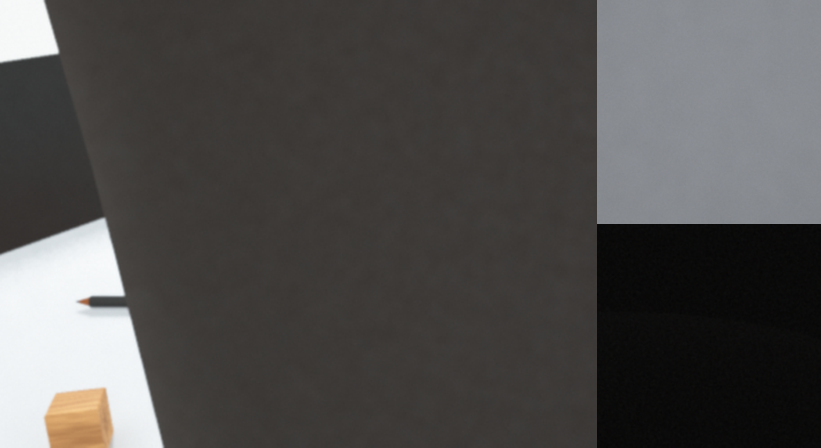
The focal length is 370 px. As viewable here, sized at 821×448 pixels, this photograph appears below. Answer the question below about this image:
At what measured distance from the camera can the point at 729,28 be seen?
0.257 meters

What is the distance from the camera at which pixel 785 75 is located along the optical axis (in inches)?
10.75

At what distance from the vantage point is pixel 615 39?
0.864 feet

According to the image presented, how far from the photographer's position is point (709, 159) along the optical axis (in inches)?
12.33

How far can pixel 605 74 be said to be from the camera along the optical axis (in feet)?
0.908

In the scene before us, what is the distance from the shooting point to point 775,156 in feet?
1.015

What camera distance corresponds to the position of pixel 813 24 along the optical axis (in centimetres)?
25.4

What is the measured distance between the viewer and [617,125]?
0.298 metres
